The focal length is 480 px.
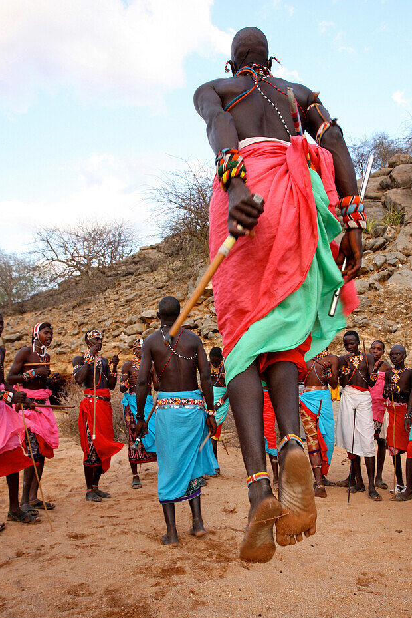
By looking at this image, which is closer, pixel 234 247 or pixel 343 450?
pixel 234 247

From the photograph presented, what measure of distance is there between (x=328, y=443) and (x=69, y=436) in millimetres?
6387

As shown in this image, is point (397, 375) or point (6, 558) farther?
point (397, 375)

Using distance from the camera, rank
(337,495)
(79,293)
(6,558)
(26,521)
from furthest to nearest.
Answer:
(79,293) → (337,495) → (26,521) → (6,558)

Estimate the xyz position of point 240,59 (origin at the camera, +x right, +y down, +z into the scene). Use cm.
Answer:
(19, -141, 268)

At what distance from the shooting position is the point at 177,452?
490 centimetres

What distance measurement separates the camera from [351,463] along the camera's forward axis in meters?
6.83

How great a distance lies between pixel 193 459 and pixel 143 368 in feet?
3.47

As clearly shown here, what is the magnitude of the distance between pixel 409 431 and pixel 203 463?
123 inches

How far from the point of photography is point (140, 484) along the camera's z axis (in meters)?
7.40

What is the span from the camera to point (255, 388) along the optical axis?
1974 millimetres

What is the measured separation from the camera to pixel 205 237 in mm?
17927

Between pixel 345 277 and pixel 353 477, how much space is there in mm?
5499

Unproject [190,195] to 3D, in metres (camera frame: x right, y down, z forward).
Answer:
(-0.56, -4.07, 17.19)

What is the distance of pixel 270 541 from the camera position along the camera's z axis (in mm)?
1850

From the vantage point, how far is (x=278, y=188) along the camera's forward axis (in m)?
2.12

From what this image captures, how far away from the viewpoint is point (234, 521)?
5.37 m

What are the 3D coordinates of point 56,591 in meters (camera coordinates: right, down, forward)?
(-1.06, 1.98, 3.50)

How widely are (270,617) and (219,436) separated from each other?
4.93 meters

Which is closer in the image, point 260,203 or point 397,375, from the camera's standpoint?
point 260,203

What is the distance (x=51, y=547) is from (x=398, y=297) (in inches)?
411

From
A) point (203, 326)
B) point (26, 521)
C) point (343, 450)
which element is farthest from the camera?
point (203, 326)

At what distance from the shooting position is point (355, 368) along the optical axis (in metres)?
7.04
